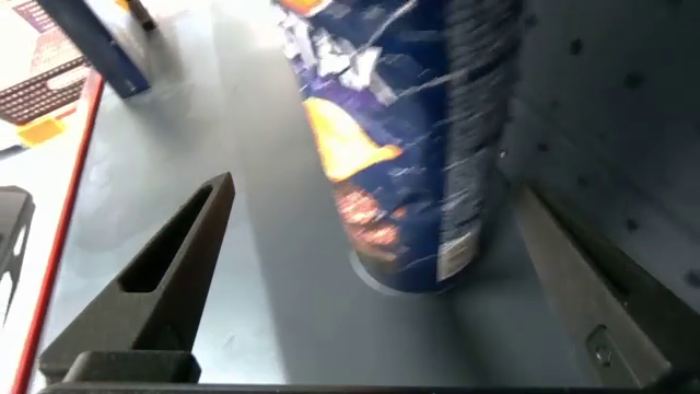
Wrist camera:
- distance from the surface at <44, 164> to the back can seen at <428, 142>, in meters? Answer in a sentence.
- The 3D distance between the surface at <44, 164> and the back can seen at <428, 142> comes to 0.786 meters.
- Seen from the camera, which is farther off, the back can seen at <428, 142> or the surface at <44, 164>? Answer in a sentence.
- Measured from the camera, the farther of the back can seen at <428, 142> and the surface at <44, 164> is the surface at <44, 164>.
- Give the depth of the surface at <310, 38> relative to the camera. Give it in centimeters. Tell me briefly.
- The surface at <310, 38> sits 9.1 centimeters from the camera.
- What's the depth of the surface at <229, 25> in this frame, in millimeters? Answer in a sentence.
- The camera is separated from the surface at <229, 25> by 432 millimeters.
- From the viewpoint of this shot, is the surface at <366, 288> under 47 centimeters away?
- Yes
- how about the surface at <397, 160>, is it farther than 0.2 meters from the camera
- No
